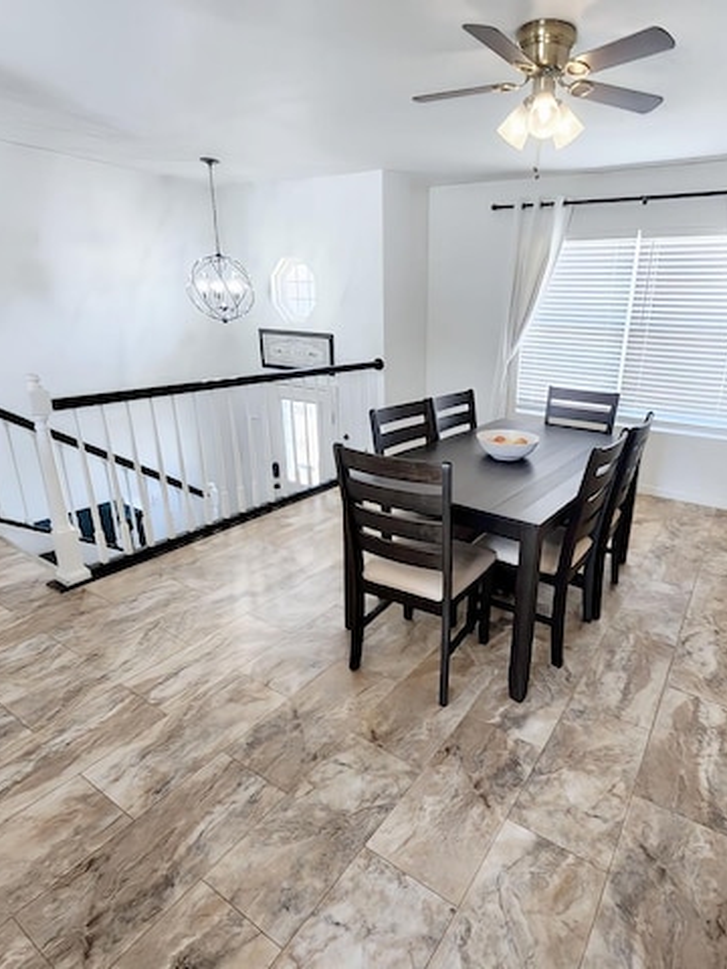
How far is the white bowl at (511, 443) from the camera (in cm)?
249.2
